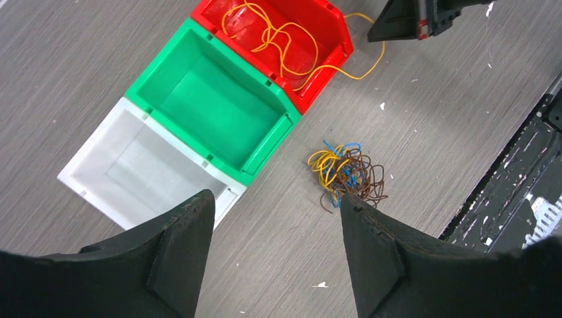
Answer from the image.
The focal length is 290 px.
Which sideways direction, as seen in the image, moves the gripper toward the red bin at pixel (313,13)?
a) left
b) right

b

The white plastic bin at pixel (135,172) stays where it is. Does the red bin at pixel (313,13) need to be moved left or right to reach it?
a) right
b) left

b

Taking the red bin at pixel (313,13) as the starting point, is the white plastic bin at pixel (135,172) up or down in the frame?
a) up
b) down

b

